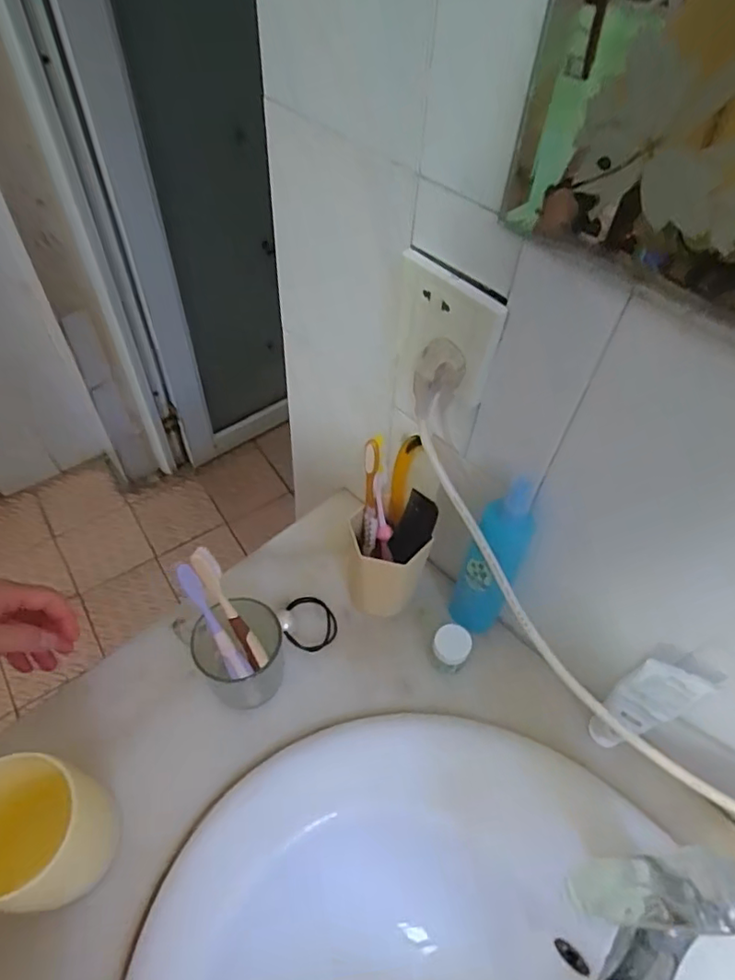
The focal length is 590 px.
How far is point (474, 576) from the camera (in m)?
0.494
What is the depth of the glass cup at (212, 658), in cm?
51.1
